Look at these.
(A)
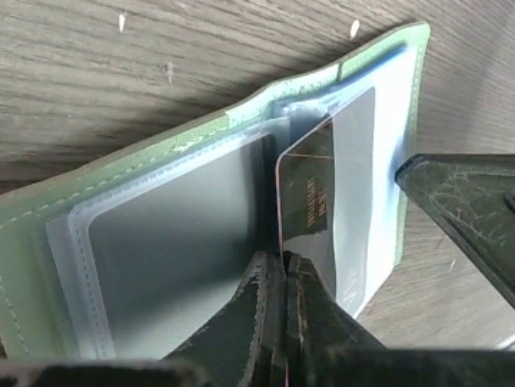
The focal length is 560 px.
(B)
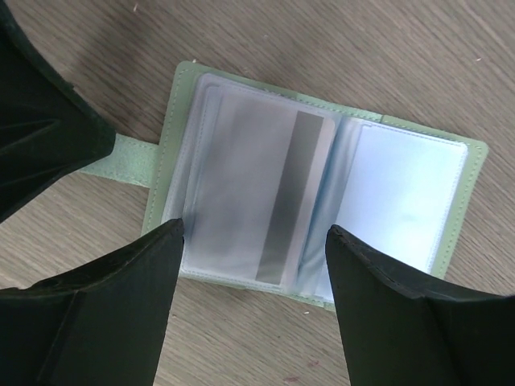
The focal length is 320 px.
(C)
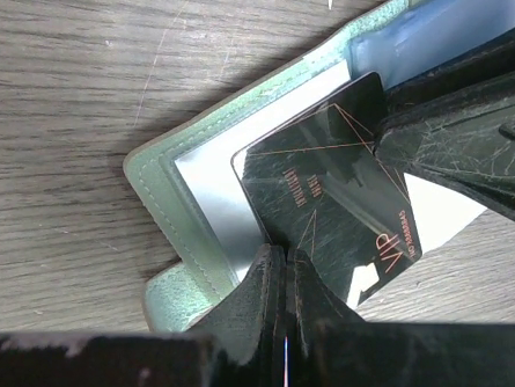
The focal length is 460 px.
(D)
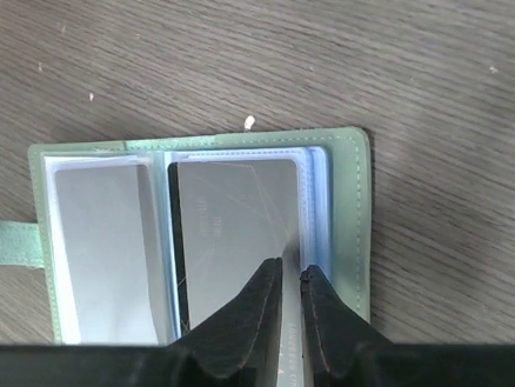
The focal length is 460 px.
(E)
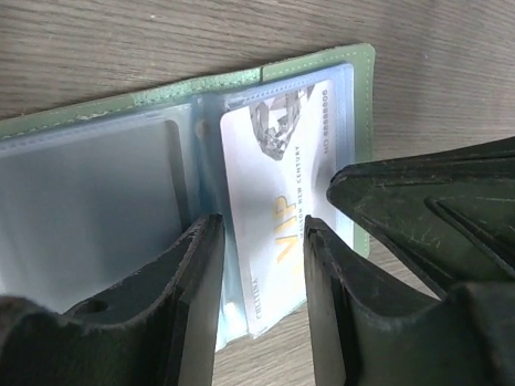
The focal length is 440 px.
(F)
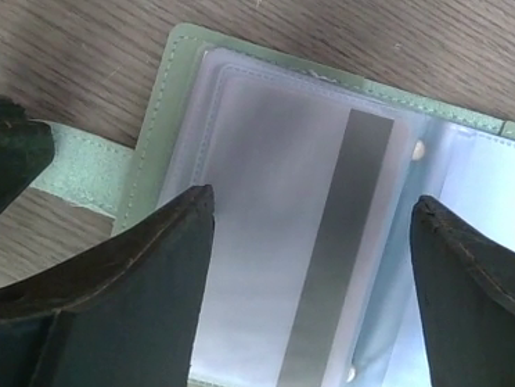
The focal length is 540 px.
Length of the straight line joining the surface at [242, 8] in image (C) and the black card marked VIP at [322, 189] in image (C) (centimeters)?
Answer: 5.9 cm
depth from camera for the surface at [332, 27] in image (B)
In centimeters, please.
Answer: 15.1 cm
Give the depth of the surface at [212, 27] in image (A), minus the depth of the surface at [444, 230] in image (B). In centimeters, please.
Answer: -4.7 cm
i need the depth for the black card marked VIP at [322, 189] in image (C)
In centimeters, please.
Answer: 14.6 cm
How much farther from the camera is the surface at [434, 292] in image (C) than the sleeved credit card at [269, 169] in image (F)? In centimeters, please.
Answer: 4.9 cm
